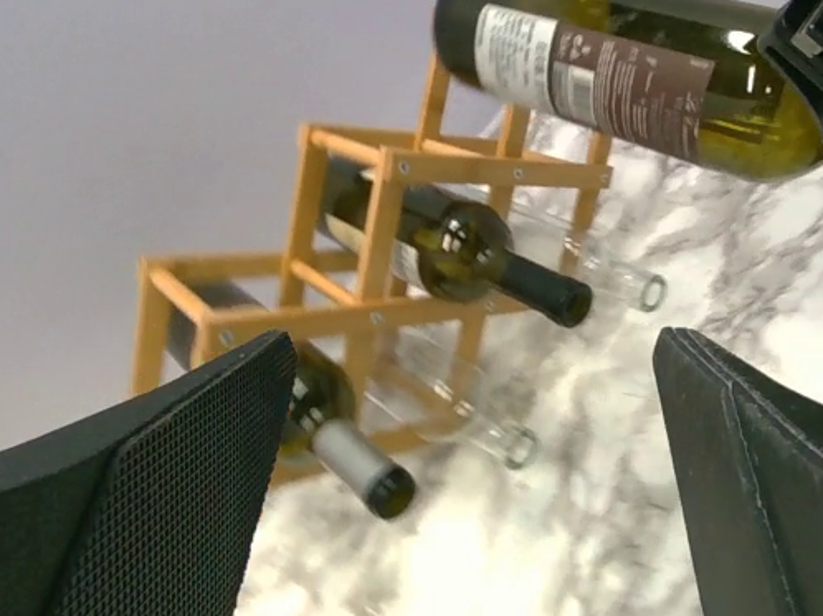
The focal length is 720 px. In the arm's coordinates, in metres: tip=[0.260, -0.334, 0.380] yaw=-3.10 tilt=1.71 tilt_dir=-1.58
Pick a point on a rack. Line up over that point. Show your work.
Rack: pixel (412, 159)
Where the gripper would land: below the image
Offset right in the image ≈ -0.100 m
Offset up in the image ≈ 0.294 m
Image right, in the arm's axes = (cos(yaw), sin(yaw)) = (cos(-3.10), sin(-3.10)) = (-0.999, -0.042)
Image up, in the arm's axes = (-sin(yaw), cos(yaw)) = (0.042, -0.999)
Move = offset right * image right + offset up * image up = -0.100 * (-0.999, -0.042) + 0.294 * (0.042, -0.999) = (0.112, -0.290) m
Goal = tip + move = (0.260, -0.334) + (0.112, -0.290) = (0.372, -0.624) m
Length of the move = sqrt(0.112^2 + (-0.290)^2) = 0.311 m
Lined up to begin with (within 0.02 m)? 0.311 >= 0.02, so no
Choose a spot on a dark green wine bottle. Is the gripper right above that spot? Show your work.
Dark green wine bottle: pixel (456, 258)
Where the gripper would land: below the image
Offset right in the image ≈ -0.092 m
Offset up in the image ≈ 0.262 m
Image right, in the arm's axes = (cos(yaw), sin(yaw)) = (cos(-3.10), sin(-3.10)) = (-0.999, -0.042)
Image up, in the arm's axes = (-sin(yaw), cos(yaw)) = (0.042, -0.999)
Move = offset right * image right + offset up * image up = -0.092 * (-0.999, -0.042) + 0.262 * (0.042, -0.999) = (0.103, -0.258) m
Goal = tip + move = (0.260, -0.334) + (0.103, -0.258) = (0.363, -0.592) m
Length of the move = sqrt(0.103^2 + (-0.258)^2) = 0.278 m
Lined up (within 0.02 m)? 0.278 >= 0.02, so no
